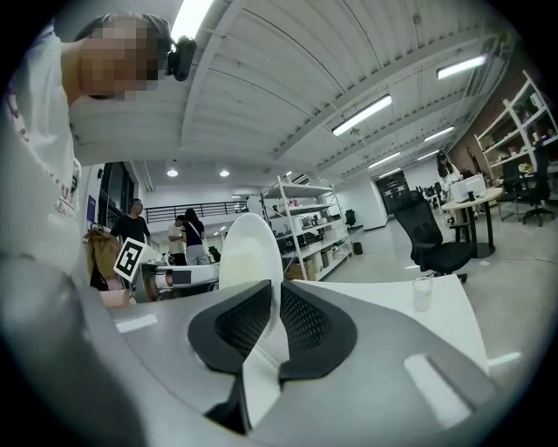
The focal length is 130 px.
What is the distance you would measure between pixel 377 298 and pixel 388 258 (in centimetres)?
250.7

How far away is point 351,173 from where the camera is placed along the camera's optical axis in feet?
15.436

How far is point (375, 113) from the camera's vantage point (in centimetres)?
186.8

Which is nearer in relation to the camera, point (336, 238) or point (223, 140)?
point (223, 140)

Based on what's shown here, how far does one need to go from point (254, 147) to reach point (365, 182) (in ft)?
15.313

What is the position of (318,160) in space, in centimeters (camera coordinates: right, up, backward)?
(112.6, 167.3, -355.7)

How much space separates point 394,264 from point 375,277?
0.490 m

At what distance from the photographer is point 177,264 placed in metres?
1.930

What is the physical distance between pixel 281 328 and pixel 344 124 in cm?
251.5

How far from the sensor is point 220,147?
2.007 m

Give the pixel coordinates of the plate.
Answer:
(248, 248)

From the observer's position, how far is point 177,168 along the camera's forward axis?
16.262 feet

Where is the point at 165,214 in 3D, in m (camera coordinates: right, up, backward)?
(-5.727, 0.174, -5.342)

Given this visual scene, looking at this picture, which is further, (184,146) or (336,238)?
(336,238)

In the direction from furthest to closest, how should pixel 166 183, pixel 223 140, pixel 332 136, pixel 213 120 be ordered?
pixel 166 183 > pixel 332 136 > pixel 223 140 > pixel 213 120

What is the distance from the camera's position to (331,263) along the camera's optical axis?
7.711ft

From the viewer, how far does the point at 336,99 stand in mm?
1528

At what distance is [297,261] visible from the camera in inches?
79.00
